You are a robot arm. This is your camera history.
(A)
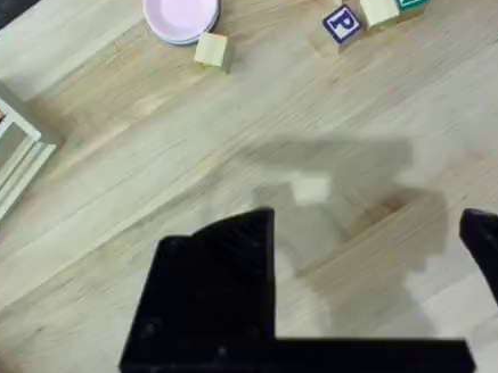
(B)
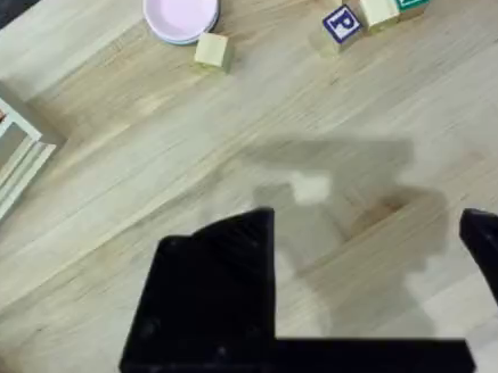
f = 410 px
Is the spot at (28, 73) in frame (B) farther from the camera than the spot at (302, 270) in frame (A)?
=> Yes
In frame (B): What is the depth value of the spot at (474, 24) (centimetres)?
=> 40.6 centimeters
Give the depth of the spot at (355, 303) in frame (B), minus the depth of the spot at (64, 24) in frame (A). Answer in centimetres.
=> -7.3 centimeters
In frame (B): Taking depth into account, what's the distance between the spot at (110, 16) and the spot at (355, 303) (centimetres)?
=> 41.2 centimeters
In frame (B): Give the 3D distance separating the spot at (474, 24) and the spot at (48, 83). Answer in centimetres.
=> 46.4 centimeters
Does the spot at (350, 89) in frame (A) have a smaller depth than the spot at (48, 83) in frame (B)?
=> Yes
